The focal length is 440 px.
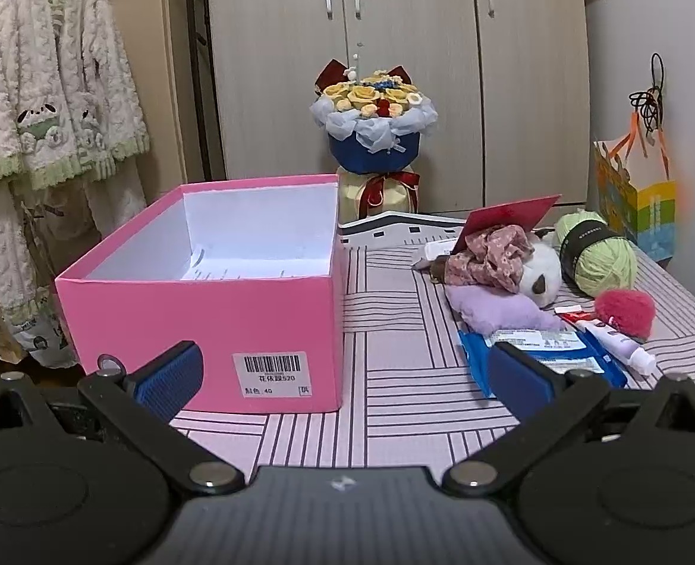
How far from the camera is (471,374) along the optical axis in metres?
0.312

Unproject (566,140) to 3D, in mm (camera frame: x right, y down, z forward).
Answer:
(630, -394, 1114)

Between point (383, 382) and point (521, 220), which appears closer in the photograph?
point (383, 382)

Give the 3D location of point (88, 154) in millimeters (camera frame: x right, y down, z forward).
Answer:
(-663, -314, 959)

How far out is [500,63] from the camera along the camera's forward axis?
1028 millimetres

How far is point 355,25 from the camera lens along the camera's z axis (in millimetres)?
990

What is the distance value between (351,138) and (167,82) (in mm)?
663

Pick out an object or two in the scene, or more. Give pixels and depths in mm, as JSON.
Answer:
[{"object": "open pink box", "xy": [205, 333], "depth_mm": 281}, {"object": "robe", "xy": [50, 113], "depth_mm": 809}]

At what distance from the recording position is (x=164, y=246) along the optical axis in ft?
1.548

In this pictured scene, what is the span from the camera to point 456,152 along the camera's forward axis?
1.134 metres

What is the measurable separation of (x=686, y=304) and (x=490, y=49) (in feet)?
2.918

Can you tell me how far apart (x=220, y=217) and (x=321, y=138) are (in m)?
0.650

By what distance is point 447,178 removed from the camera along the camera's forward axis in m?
1.165

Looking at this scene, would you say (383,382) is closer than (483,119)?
Yes

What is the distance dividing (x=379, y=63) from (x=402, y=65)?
0.198 ft

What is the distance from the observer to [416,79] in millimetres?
1051

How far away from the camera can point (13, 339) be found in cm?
118.1

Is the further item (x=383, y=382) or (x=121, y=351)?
(x=383, y=382)
